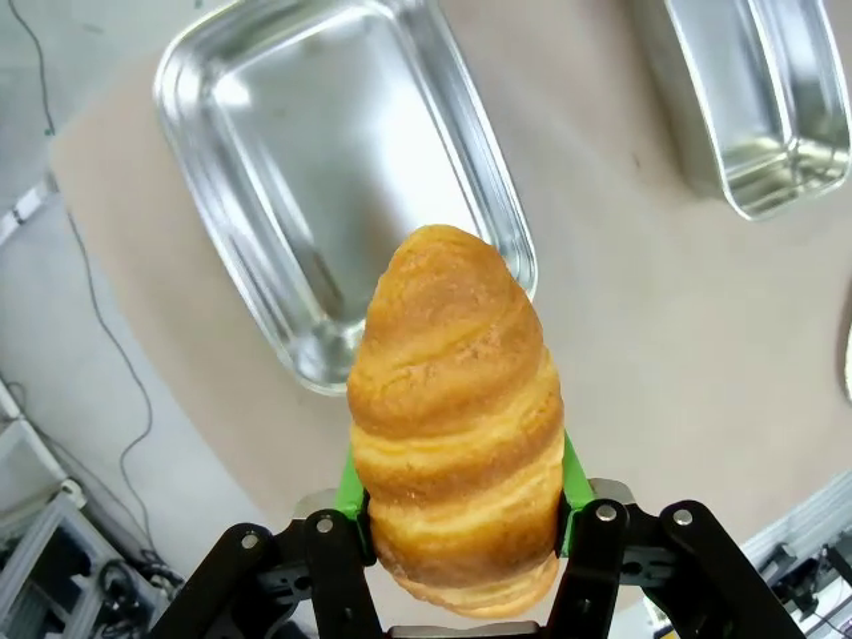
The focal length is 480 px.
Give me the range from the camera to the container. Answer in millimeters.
Close to 243 mm.

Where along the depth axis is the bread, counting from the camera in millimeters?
Roughly 101 mm from the viewpoint.

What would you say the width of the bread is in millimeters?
Around 51 mm, I'd say.

